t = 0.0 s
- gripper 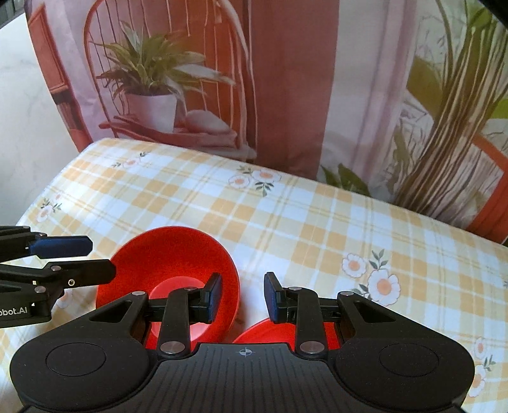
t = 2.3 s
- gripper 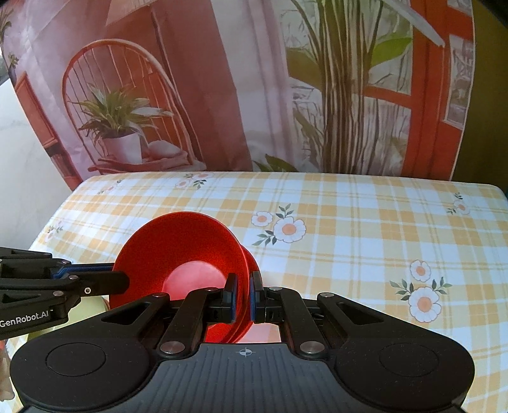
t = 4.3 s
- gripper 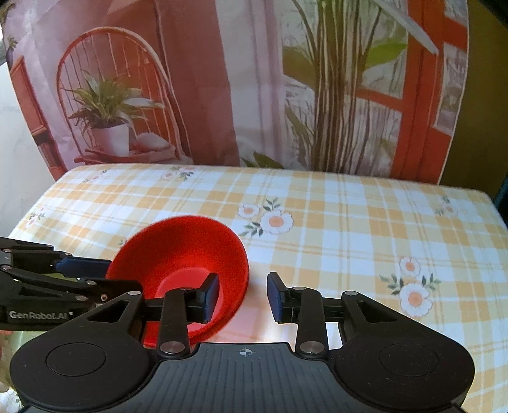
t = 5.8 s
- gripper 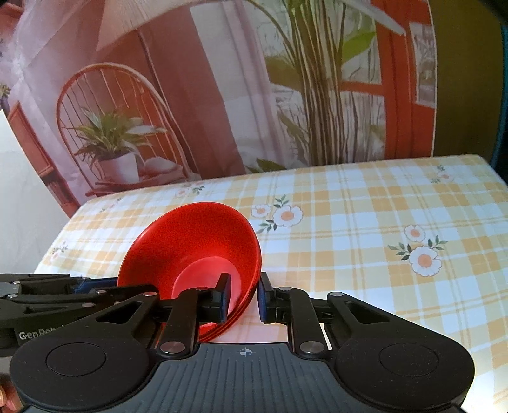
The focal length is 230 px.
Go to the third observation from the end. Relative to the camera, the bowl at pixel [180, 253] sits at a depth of 19.5 centimeters.
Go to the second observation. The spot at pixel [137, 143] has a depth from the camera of 51.8 centimeters.
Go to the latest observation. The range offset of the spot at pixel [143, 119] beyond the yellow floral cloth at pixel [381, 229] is 21.0 centimeters.
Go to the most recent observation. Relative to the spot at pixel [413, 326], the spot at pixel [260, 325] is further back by 15.3 centimeters.
